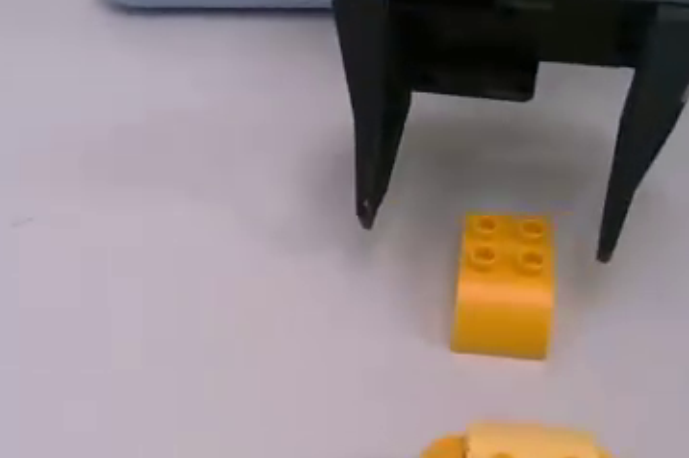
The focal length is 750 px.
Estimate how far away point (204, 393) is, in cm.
24.5
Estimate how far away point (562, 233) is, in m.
0.297
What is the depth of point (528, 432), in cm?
18.9
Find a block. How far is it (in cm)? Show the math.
Pixel: (503, 287)
Opposite edges: (457, 280), (555, 289)
Apparent size = sqrt((555 - 457)^2 + (289 - 280)^2) = 98 px
True size ≈ 3.2 cm
Distance = focal length * true size / apparent size = 750 * 3.2 / 98 = 24.5 cm
